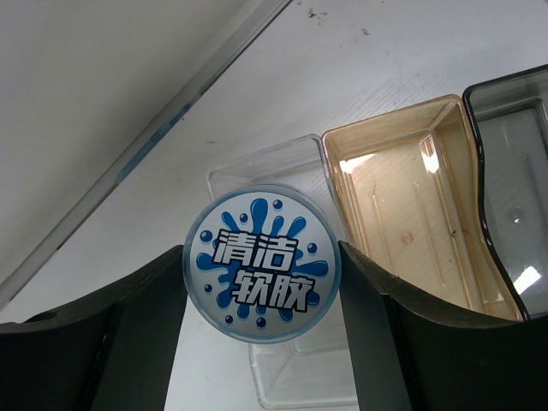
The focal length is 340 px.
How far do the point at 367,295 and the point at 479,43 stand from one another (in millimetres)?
238

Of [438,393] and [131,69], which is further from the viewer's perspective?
[131,69]

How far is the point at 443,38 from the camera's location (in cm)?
24.8

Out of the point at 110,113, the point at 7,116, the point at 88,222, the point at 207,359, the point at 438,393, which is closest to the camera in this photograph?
the point at 438,393

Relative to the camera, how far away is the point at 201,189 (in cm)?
29.8

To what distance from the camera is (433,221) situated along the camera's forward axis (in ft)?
0.822

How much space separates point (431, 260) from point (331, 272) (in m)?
0.156

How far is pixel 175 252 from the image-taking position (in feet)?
0.436

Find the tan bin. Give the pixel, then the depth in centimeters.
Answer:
(402, 231), 25.6 centimeters

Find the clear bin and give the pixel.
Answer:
(265, 157)

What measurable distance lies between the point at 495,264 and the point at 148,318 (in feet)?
0.632

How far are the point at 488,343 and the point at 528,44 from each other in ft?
0.909

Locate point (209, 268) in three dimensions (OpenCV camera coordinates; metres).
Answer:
(-0.025, 0.023, 0.130)

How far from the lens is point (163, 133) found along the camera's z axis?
0.307 metres

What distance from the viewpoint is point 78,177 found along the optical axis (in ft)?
0.986

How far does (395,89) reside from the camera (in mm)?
257

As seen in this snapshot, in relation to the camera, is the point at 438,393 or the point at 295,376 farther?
the point at 295,376

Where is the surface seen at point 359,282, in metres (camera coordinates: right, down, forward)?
(0.027, 0.024, 0.108)

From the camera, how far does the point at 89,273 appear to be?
326 millimetres
